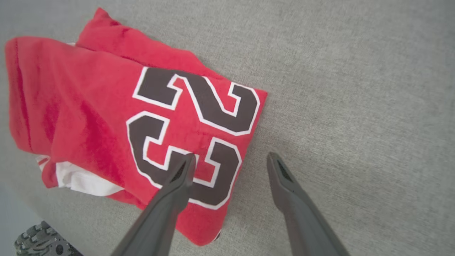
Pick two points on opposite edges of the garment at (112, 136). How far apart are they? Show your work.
Actual size ≈ 14.2 cm
Edges: (91, 193), (150, 39)
Size in the image = √((150 − 91)² + (193 − 39)²) = 165 px
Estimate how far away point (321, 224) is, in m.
0.060
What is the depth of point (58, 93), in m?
0.133
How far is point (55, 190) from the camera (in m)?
0.199
